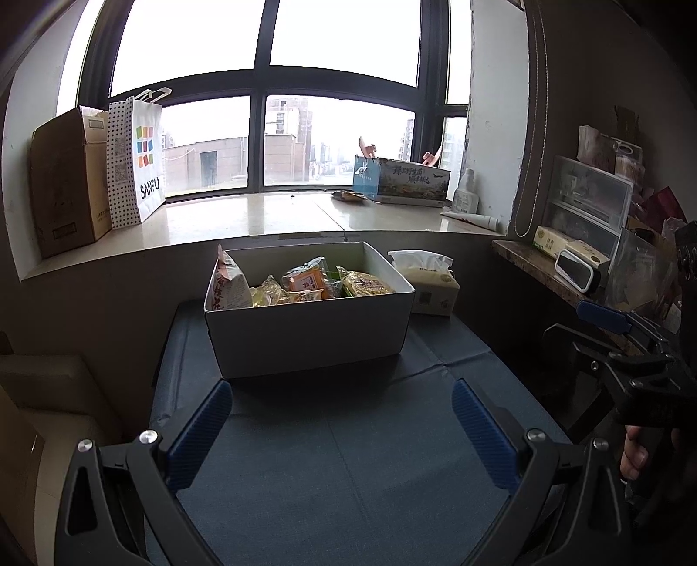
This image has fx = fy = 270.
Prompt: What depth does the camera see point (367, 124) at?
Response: 95.4 cm

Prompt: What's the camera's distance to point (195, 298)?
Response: 52.3 cm

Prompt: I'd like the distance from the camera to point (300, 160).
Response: 96.6 cm

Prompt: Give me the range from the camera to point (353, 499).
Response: 23.0 cm

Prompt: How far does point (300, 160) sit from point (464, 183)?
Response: 64.1 cm

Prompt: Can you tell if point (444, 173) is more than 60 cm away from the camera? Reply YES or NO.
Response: YES

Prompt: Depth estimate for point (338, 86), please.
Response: 79.6 cm

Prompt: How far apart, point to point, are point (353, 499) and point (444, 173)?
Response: 101.8 cm

